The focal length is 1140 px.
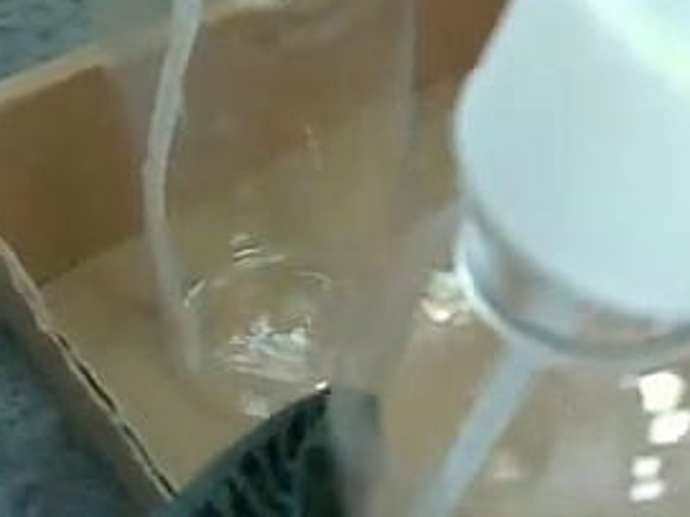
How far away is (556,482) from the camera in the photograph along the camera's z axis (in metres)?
0.091

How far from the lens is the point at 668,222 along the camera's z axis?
7.2cm

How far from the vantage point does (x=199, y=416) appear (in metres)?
0.202

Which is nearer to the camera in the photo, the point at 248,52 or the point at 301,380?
the point at 248,52

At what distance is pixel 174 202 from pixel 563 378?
0.096 metres

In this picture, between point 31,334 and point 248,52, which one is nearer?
point 248,52

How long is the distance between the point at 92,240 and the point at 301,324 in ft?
0.154

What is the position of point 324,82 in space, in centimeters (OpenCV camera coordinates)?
(-0.3, -2.3, 15.3)

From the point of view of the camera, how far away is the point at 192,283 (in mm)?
188

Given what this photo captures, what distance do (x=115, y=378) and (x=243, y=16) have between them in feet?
0.279

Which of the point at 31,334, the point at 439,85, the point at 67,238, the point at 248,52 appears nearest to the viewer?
the point at 248,52

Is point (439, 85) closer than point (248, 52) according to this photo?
No

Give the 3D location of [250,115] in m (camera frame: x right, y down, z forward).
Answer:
(-0.012, -0.019, 0.156)

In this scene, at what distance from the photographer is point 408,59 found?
0.162 meters

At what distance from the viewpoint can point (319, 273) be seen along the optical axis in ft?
0.620

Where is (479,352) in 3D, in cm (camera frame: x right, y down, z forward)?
(1.0, 0.7, 9.0)

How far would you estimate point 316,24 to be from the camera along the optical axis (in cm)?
14.5

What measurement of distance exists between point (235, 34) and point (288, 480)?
0.064 metres

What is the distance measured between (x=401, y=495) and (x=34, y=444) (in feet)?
0.380

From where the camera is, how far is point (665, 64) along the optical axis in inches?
2.64

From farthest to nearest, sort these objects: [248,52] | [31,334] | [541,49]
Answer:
[31,334] > [248,52] > [541,49]

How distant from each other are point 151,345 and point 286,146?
0.065 metres

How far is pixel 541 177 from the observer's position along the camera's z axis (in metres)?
0.073
